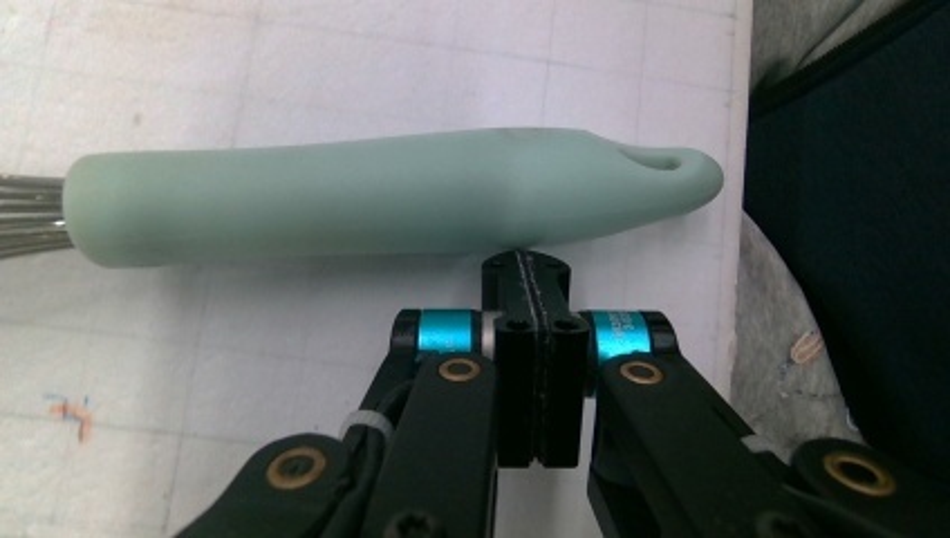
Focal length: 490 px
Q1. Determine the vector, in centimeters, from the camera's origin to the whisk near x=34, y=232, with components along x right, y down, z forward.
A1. [-9.9, -0.8, 10.8]

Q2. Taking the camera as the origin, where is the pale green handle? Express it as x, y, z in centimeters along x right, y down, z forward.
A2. [0.3, -1.6, 9.7]

